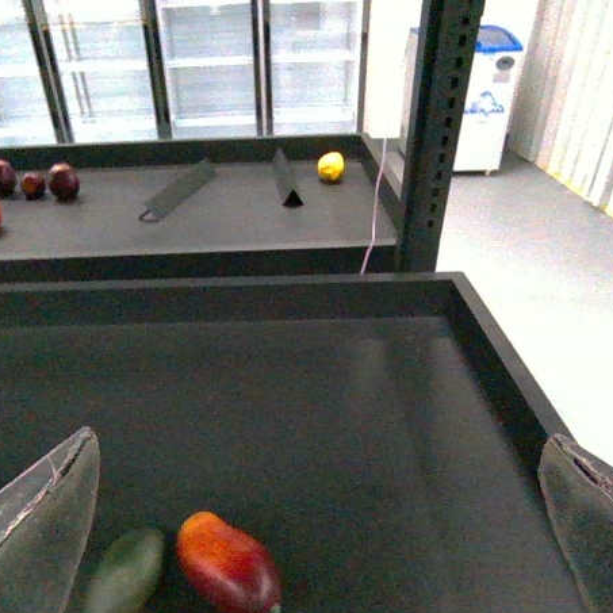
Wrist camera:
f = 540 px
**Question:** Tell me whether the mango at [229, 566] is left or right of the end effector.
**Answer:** left

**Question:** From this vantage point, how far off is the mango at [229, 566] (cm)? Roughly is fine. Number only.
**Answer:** 46

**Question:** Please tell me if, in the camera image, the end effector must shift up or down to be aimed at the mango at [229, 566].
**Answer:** down

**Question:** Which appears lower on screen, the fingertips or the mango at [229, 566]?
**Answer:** the mango at [229, 566]

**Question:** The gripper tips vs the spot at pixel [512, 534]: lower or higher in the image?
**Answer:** higher

